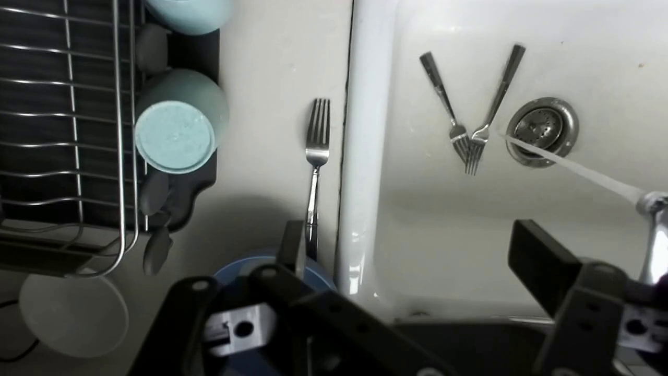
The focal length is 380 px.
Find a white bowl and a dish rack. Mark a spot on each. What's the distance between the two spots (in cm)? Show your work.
White bowl: at (73, 316), depth: about 49.8 cm
Dish rack: at (73, 112), depth: about 38.6 cm
Offset across the image: about 25.5 cm
Depth offset = 49.8 - 38.6 = 11.2 cm
Straight-line distance = sqrt(offset across the image^2 + depth offset^2) = sqrt(25.5^2 + 11.2^2) = 27.9 cm
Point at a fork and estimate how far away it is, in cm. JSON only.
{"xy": [317, 139], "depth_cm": 42.4}
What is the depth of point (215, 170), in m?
0.428
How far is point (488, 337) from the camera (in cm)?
9.0
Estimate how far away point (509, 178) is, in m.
0.628
